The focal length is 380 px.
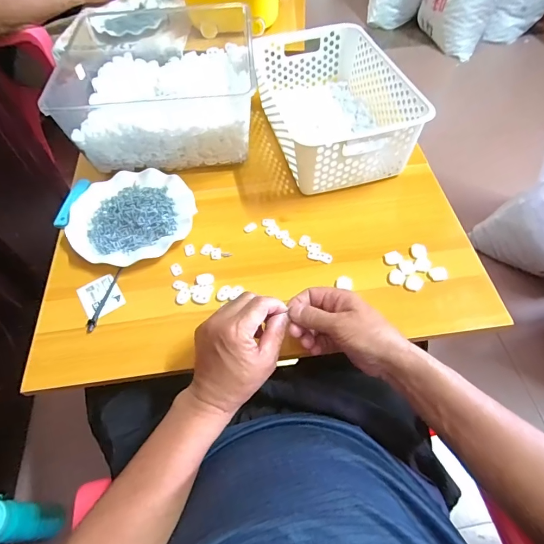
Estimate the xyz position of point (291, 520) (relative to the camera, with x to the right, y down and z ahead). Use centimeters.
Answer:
(1.4, 18.2, 27.4)

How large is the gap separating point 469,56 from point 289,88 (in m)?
1.488

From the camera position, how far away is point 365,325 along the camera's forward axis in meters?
0.381

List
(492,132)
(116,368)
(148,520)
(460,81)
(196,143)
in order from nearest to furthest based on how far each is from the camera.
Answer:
(148,520)
(116,368)
(196,143)
(492,132)
(460,81)

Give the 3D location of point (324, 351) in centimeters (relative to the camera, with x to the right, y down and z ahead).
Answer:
(6.1, 9.1, 43.1)

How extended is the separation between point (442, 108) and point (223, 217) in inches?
63.62

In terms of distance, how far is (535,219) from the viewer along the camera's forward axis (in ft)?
3.295

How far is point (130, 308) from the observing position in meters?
0.498

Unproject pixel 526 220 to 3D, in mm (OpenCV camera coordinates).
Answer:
(693, -140, 1023)

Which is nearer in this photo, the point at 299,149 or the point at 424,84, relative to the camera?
the point at 299,149

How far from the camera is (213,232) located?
56.0 centimetres

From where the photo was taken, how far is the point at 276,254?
1.751 feet

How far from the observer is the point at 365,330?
1.239 feet

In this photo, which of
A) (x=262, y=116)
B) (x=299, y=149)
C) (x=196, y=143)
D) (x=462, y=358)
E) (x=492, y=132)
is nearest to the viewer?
(x=299, y=149)

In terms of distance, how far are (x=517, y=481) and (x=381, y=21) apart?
2134mm

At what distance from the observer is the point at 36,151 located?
996 mm

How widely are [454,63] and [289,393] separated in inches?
76.14

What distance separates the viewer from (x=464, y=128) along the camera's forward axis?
165.4cm

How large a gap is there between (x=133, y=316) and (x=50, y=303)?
0.379 ft

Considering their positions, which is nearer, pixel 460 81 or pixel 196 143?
pixel 196 143

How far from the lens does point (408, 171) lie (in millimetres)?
607

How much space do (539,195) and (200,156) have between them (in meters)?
0.958

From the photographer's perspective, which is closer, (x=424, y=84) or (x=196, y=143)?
(x=196, y=143)
